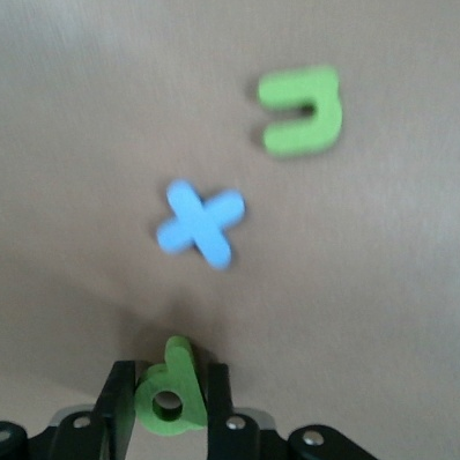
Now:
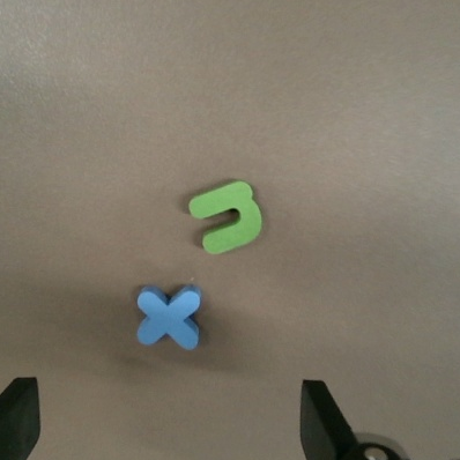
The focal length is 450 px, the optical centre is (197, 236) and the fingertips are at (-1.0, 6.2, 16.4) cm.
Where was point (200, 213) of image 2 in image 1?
[270, 96]
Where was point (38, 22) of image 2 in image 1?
out of view
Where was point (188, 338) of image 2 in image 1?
[219, 252]
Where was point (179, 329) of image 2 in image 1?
[211, 238]
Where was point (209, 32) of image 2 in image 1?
out of view
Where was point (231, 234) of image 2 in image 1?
[302, 134]
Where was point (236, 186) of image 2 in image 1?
[321, 72]
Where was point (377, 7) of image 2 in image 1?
out of view
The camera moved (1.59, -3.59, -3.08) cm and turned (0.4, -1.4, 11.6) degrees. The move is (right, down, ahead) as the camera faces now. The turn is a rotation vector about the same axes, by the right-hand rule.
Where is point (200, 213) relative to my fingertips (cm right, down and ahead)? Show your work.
Same point in image 1: (270, 96)
Lens distortion: small
With the camera's turn undone = (270, 96) rotated by (-0.4, 1.4, -11.6) degrees = (252, 86)
Disparity in y = 86 - 213 = -127 px
Pixels from centre = 86 - 236 = -150 px
Depth = (focal length * move down - pixels from centre * move ahead) / disparity = (450 * (-3.59) - (-150) * (-3.08)) / (-127) = (-1615.5 - 462) / (-127) = -2077.5 / (-127) = 16.4 cm
Right of the camera = (x - centre x) * depth / focal length = (200 - 197) * 16.4 / 450 = 0.1 cm
Down from the camera = (y - centre y) * depth / focal length = (213 - 236) * 16.4 / 450 = -0.8 cm
From the fingertips = (right, down, depth) - fingertips = (0.1, -0.8, 16.4) - (-1.0, 6.2, 16.4) = (1.1, -7.0, 0.0) cm
Between the fingers? no
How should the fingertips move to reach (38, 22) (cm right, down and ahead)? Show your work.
Same point in image 1: out of view, so can't triangulate
Depth ≈ 15.9 cm
Right of the camera = (x - centre x) * depth / focal length = (38 - 197) * 15.9 / 450 = -5.6 cm
Down from the camera = (y - centre y) * depth / focal length = (22 - 236) * 15.9 / 450 = -7.6 cm
From the fingertips = (right, down, depth) - fingertips = (-5.6, -7.6, 15.9) - (-1.0, 6.2, 16.4) = (-4.6, -13.8, -0.5) cm
Between the fingers? no
